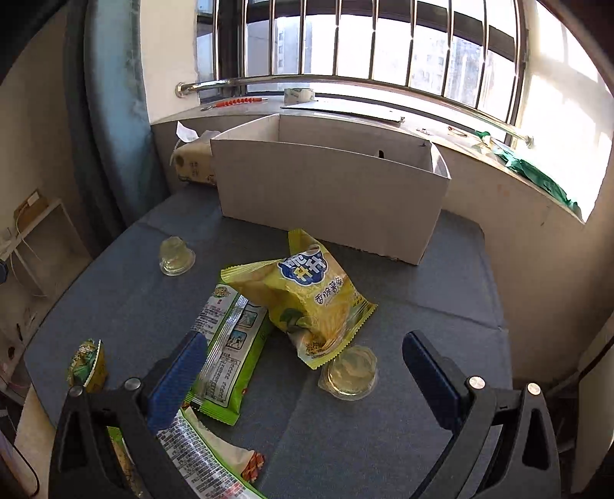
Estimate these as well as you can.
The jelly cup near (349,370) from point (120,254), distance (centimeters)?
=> 33.4
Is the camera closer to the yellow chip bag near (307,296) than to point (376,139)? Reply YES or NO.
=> YES
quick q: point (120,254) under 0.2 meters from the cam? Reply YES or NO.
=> NO
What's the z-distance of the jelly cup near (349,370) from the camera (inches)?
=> 6.4
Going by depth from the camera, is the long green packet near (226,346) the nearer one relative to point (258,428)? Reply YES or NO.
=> NO
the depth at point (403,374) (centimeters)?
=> 17.4
